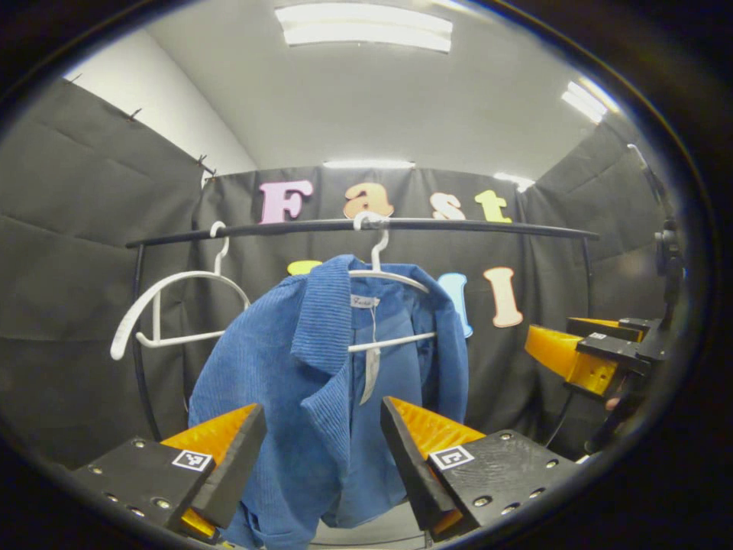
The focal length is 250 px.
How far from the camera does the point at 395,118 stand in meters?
1.971

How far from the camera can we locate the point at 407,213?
3.559 ft

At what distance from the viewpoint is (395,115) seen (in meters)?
1.942

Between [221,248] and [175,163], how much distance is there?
65.3 cm

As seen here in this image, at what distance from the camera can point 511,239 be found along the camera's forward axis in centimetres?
95.0

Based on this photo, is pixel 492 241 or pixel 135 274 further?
pixel 492 241

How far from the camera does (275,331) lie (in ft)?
0.691

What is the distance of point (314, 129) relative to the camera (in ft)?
6.858

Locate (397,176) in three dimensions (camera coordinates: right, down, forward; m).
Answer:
(0.178, -0.569, 1.164)

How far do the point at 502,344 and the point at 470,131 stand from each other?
7.783 feet

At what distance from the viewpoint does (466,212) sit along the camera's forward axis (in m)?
1.029

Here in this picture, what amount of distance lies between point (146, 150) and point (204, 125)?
1085 mm

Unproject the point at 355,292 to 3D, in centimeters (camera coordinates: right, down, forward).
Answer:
(-1.4, 2.5, 30.9)

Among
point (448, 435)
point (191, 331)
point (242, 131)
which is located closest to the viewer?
point (448, 435)

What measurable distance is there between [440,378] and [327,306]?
0.257 metres

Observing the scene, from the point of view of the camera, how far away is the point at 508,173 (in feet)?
7.971

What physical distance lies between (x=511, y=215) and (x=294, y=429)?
121.4 cm

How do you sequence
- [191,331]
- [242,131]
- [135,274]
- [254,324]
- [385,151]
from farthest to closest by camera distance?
[385,151] → [242,131] → [191,331] → [135,274] → [254,324]

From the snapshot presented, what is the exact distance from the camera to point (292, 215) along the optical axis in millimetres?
1110

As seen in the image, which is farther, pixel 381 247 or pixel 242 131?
pixel 242 131

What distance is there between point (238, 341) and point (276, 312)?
4.8 centimetres

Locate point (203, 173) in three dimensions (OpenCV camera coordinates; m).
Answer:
(-0.958, -0.726, 1.125)

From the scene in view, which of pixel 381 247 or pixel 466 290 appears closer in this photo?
pixel 381 247
